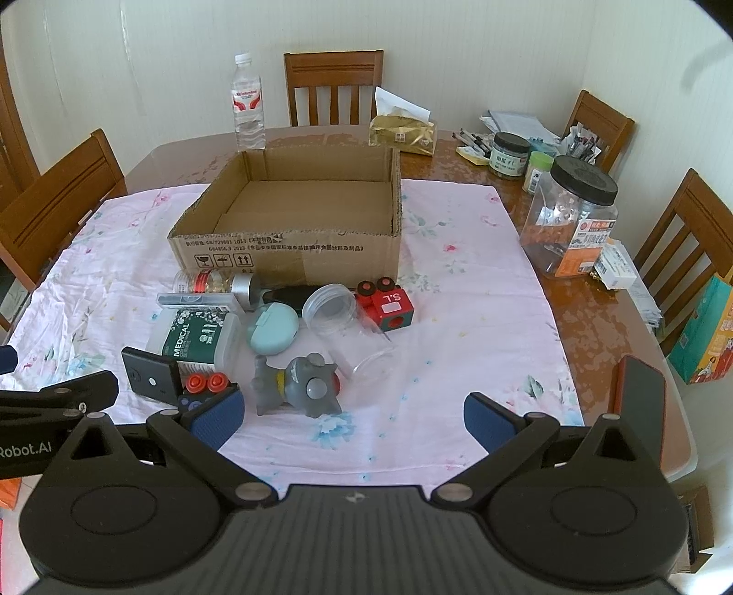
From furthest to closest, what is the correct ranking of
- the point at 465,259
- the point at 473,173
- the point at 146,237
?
the point at 473,173 → the point at 146,237 → the point at 465,259

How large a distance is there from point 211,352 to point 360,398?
0.136 metres

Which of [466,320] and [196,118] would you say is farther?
[196,118]

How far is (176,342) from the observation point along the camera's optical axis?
28.0cm

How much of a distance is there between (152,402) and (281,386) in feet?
0.465

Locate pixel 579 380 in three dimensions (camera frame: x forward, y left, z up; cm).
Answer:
(29.8, -23.7, -7.0)

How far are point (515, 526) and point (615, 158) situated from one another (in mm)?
1429

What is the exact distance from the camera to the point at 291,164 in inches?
19.81

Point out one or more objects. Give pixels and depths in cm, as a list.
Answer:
- black flat case [151, 378]: 26.8 cm
- phone [641, 403]: 26.1 cm
- small bottle [215, 283]: 32.8 cm
- green MEDICAL box [194, 337]: 28.5 cm
- empty cardboard box [293, 256]: 33.8 cm
- teal round case [272, 328]: 31.8 cm

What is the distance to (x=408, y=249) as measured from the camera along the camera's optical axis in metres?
0.420

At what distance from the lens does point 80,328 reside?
33.2 cm

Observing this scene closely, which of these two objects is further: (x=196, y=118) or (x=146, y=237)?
(x=196, y=118)

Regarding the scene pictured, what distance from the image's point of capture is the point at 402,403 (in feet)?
0.950

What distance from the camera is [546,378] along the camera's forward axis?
0.986 feet

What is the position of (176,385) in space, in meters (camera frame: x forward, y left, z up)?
(0.269, 0.158, -0.063)

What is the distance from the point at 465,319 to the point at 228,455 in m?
0.268

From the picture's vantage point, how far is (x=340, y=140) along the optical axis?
66.7 cm

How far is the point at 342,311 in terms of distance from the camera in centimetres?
30.9
